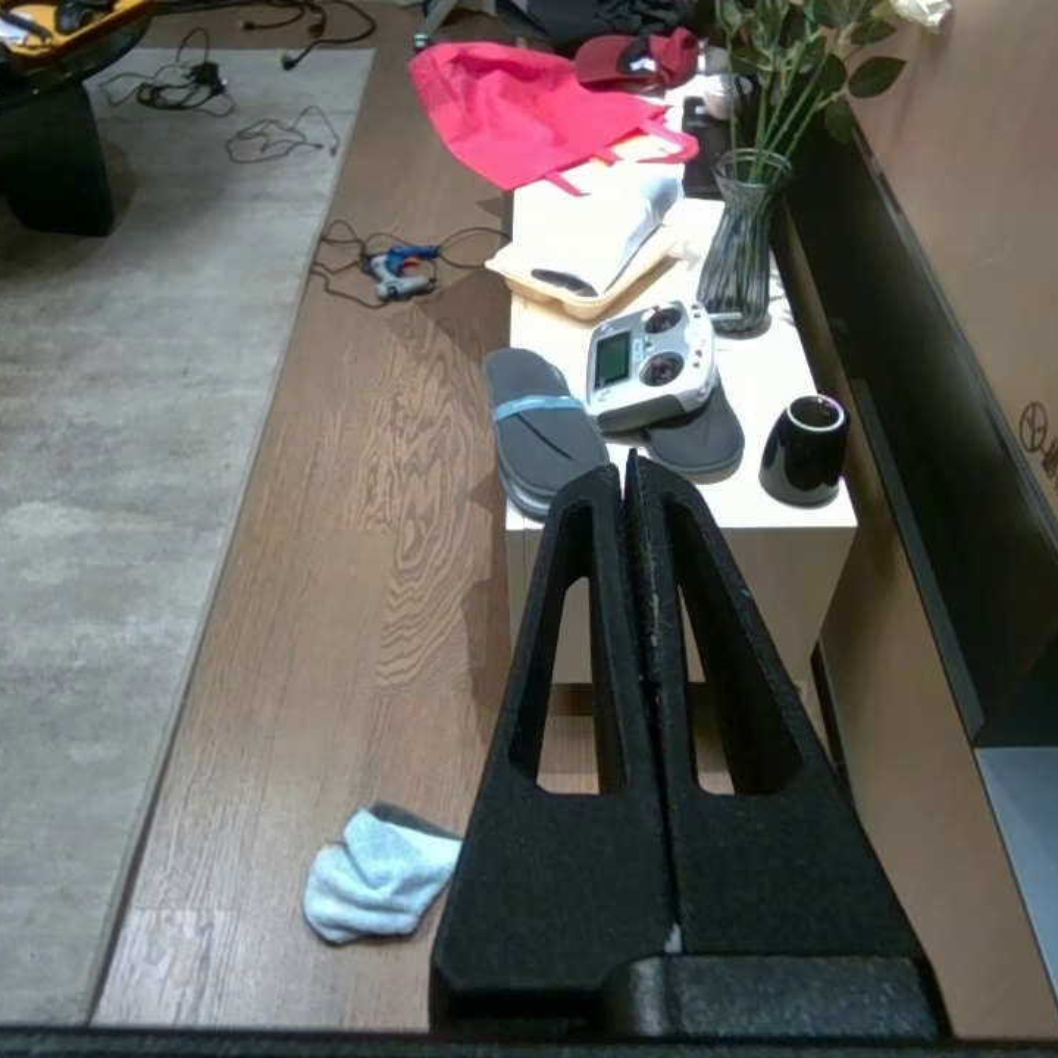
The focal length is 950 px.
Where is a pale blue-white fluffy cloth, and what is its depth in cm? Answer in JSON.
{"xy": [378, 876], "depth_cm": 110.4}
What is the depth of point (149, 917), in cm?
111.6
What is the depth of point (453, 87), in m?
1.606
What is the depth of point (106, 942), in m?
1.090
